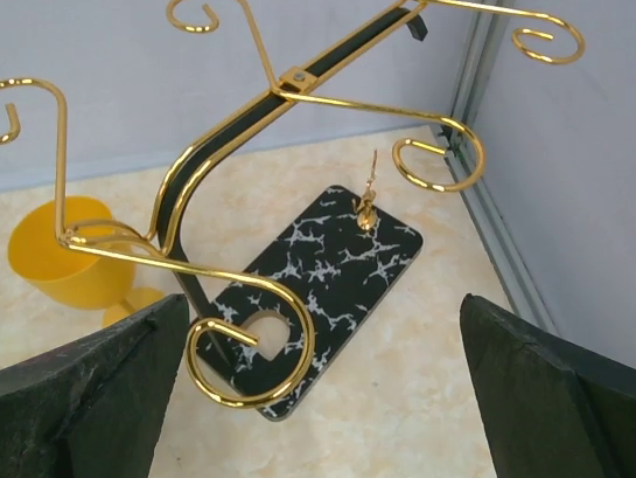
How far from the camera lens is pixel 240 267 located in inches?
21.32

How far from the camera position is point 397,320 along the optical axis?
49.7 cm

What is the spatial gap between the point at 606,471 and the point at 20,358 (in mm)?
559

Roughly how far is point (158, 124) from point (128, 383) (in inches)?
22.03

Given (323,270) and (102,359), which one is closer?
(102,359)

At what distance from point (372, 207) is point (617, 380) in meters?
0.486

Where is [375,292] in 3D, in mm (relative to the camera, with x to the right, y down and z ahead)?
(63, 58, 496)

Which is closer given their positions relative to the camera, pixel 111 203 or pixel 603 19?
pixel 603 19

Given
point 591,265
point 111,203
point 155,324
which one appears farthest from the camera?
point 111,203

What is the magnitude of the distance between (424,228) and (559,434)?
0.488 metres

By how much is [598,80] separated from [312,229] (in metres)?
0.325

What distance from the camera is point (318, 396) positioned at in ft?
1.495

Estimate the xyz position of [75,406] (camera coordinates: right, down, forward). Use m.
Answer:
(-0.044, 0.031, 0.085)

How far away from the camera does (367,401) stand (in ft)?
1.482

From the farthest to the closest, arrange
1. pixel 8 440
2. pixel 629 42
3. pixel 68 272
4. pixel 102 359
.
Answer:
1. pixel 68 272
2. pixel 629 42
3. pixel 102 359
4. pixel 8 440

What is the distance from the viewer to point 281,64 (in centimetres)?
56.6

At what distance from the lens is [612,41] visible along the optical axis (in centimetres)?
37.5

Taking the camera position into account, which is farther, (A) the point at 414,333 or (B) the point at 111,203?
(B) the point at 111,203

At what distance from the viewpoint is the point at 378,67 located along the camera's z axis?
592 millimetres

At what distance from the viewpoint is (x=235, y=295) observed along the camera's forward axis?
50.0cm

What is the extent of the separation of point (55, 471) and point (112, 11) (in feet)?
1.697

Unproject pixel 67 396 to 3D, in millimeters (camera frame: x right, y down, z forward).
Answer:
(-44, 28, 82)

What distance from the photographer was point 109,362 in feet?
0.319
